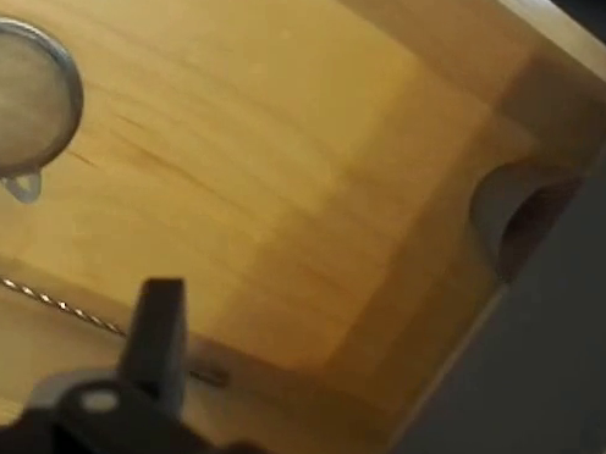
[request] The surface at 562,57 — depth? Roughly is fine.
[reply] 40 cm
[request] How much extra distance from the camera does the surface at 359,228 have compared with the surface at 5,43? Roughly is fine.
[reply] 11 cm
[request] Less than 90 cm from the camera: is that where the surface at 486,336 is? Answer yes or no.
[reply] yes
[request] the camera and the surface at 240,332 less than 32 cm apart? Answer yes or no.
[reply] no
